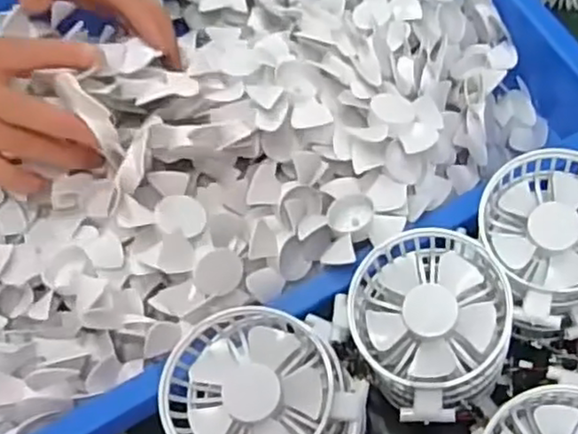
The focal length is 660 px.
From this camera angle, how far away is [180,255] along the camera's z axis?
17.20 inches

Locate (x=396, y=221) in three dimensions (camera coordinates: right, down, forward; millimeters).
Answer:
(71, 3, 425)

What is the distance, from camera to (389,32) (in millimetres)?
517

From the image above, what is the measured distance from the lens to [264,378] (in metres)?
0.37

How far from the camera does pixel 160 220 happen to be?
0.45m

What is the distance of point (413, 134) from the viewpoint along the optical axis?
44.6 cm

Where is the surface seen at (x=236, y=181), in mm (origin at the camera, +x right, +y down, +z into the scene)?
(-31, -22, 477)

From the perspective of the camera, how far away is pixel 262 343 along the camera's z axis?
1.238ft

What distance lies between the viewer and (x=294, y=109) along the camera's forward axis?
47.4cm

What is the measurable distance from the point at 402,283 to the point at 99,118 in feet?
0.74

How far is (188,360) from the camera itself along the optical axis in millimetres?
382

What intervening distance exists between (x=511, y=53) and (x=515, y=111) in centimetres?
4.5

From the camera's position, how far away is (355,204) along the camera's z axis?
0.44m

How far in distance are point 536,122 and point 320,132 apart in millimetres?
181

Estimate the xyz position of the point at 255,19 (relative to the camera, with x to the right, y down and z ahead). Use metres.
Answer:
(-0.021, -0.165, 0.610)
